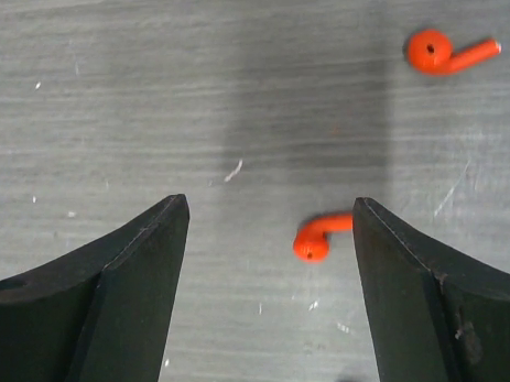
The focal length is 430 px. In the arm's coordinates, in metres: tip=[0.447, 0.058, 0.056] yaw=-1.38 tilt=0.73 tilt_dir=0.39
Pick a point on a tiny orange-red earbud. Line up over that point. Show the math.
Tiny orange-red earbud: pixel (317, 236)
Where the gripper would land: (286, 181)
Error right in the picture ~ 0.014 m
Error up in the picture ~ -0.023 m
Picture right, in the arm's axes = (cos(yaw), sin(yaw)) = (cos(-1.38), sin(-1.38)) = (0.190, -0.982)
Picture up, in the arm's axes = (-sin(yaw), cos(yaw)) = (0.982, 0.190)
Move = error right * picture right + error up * picture up = 0.014 * (0.190, -0.982) + (-0.023) * (0.982, 0.190) = (-0.020, -0.018) m
New position = tip + move = (0.447, 0.058) + (-0.020, -0.018) = (0.427, 0.040) m
Length of the move = sqrt((-0.020)**2 + (-0.018)**2) = 0.027 m
Lined up before the move (within 0.02 m)? 0.027 >= 0.02, so no
